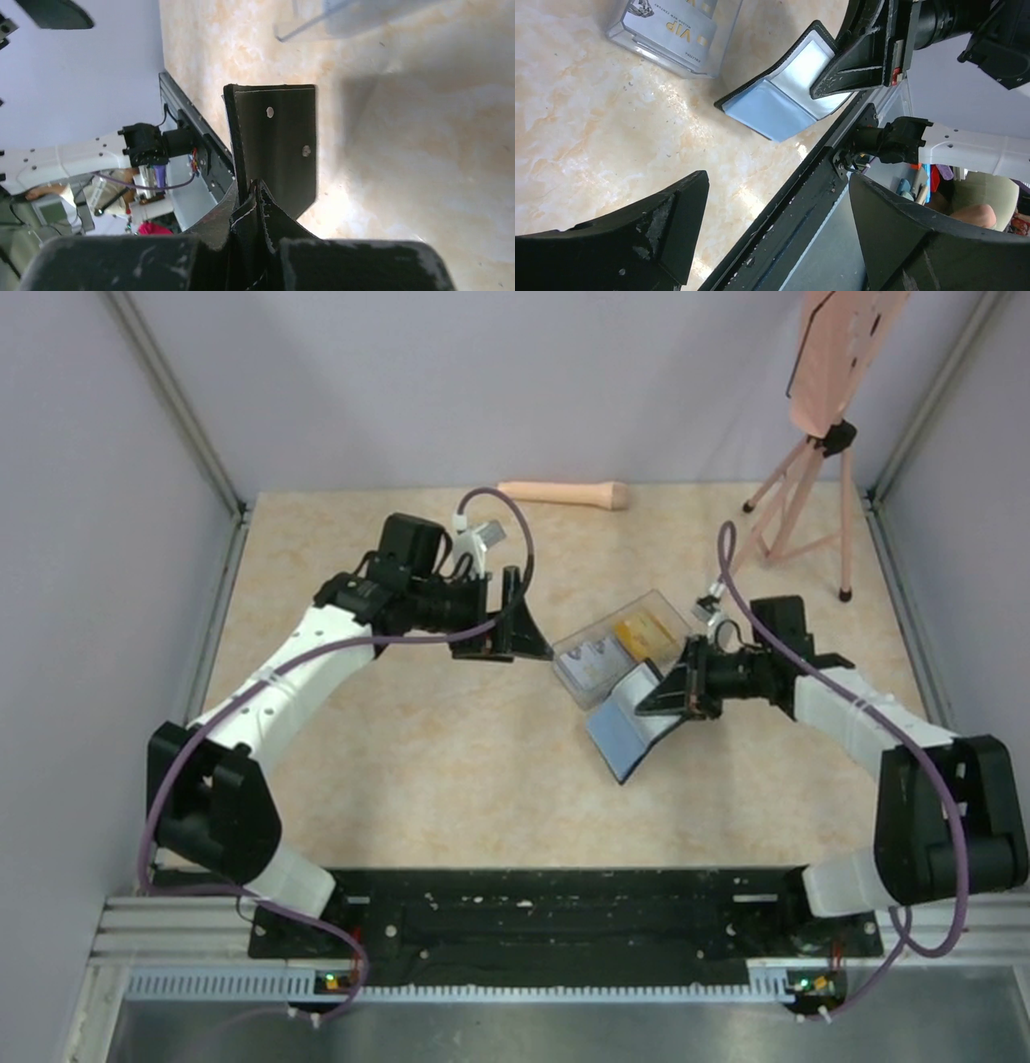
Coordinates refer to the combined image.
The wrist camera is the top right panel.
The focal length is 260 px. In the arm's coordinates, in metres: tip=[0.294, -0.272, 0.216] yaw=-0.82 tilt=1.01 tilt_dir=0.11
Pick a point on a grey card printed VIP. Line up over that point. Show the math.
Grey card printed VIP: pixel (670, 27)
Spot straight below the gripper: (654, 146)
Offset right in the picture ≈ 0.009 m
Offset up in the picture ≈ 0.122 m
Picture right, in the arm's axes = (cos(yaw), sin(yaw)) = (cos(-0.82), sin(-0.82)) = (0.682, -0.731)
Picture up, in the arm's axes = (-sin(yaw), cos(yaw)) = (0.731, 0.682)
Move = offset right * picture right + offset up * picture up = 0.009 * (0.682, -0.731) + 0.122 * (0.731, 0.682) = (0.095, 0.077) m
New position = tip + move = (0.294, -0.272) + (0.095, 0.077) = (0.389, -0.195) m
Length of the move = sqrt(0.095^2 + 0.077^2) = 0.122 m
Lined up already (within 0.02 m)? 0.122 >= 0.02, so no
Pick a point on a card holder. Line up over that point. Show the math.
Card holder: pixel (783, 93)
Spot straight below the gripper: (654, 146)
Offset right in the picture ≈ 0.102 m
Offset up in the picture ≈ 0.058 m
Picture right, in the arm's axes = (cos(yaw), sin(yaw)) = (cos(-0.82), sin(-0.82)) = (0.682, -0.731)
Picture up, in the arm's axes = (-sin(yaw), cos(yaw)) = (0.731, 0.682)
Move = offset right * picture right + offset up * picture up = 0.102 * (0.682, -0.731) + 0.058 * (0.731, 0.682) = (0.112, -0.035) m
New position = tip + move = (0.294, -0.272) + (0.112, -0.035) = (0.406, -0.307) m
Length of the move = sqrt(0.112^2 + (-0.035)^2) = 0.117 m
Lined up already (within 0.02 m)? 0.117 >= 0.02, so no
